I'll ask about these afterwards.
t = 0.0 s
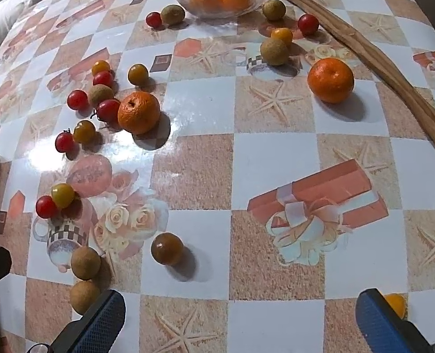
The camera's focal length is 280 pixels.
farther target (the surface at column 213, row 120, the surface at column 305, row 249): surface at column 213, row 120
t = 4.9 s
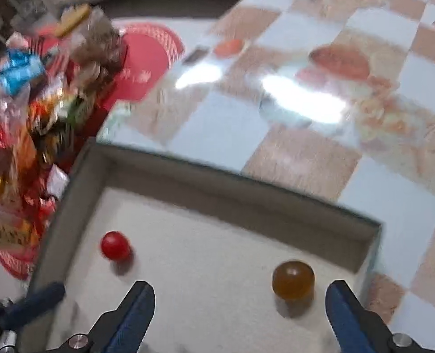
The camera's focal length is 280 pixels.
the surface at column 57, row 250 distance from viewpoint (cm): 18.7
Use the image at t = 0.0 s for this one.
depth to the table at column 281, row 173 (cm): 19.9
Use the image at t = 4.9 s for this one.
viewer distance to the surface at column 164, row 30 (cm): 64.5
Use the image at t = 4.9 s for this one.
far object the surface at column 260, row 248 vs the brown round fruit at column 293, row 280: surface at column 260, row 248
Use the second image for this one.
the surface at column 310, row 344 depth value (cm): 12.5
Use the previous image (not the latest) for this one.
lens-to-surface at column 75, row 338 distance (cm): 7.0
